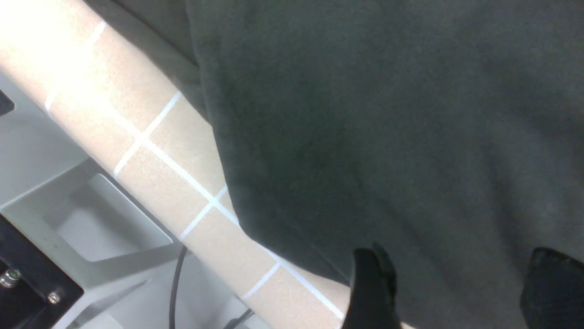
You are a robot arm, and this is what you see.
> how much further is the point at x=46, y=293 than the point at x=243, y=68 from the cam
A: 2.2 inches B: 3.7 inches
A
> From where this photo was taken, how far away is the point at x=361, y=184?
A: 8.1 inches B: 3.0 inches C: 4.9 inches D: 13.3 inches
A
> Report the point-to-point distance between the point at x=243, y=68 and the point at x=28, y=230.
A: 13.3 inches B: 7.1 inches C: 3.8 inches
B
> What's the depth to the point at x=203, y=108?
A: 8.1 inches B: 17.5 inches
A
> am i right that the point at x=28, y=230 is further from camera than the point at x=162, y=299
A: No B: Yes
A
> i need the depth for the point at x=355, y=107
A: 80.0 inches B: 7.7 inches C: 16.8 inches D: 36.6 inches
B
